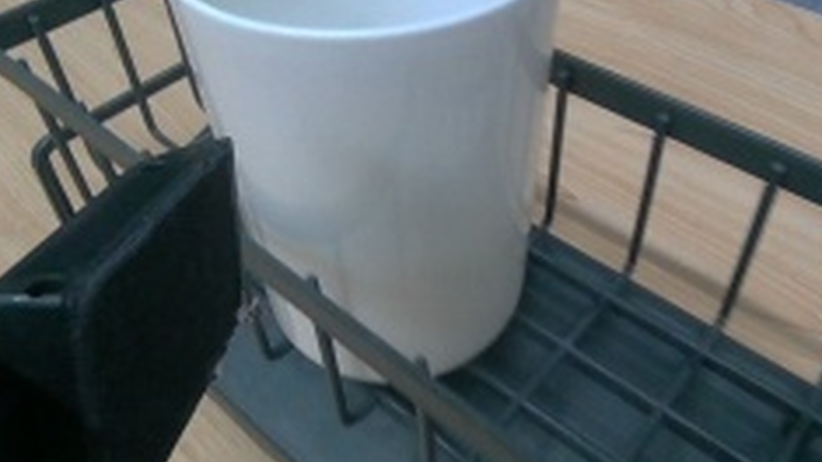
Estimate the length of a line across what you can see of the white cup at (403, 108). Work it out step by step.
Actual span ~ 6.1 cm
Edge pixels: (200, 82), (537, 126)
Apparent span = sqrt((537 - 200)**2 + (126 - 82)**2) = 340 px
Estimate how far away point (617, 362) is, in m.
0.197
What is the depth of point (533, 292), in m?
0.212
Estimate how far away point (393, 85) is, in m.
0.118
